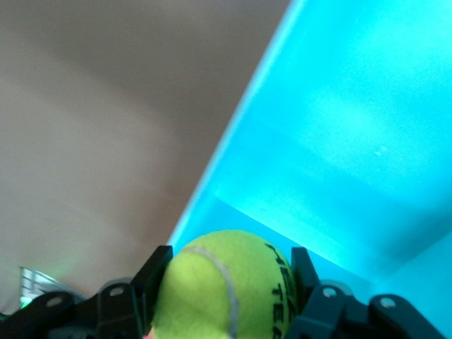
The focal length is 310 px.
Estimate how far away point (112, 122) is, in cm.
33.5
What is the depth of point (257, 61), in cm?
26.3
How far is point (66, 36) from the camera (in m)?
0.293
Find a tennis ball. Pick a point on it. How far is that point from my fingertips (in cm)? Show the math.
Where the fingertips would meet: at (233, 261), depth ≈ 16.4 cm
Tennis ball: at (228, 286), depth ≈ 12.0 cm
Forward = object depth - fingertip depth = 12.0 - 16.4 = -4.4 cm
Right of the fingertips ≈ 0.1 cm
Down from the fingertips ≈ -0.6 cm
Straight-line distance = √(forward² + right² + down²) = √((-4.4)² + 0.1² + (-0.6)²) = 4.4 cm
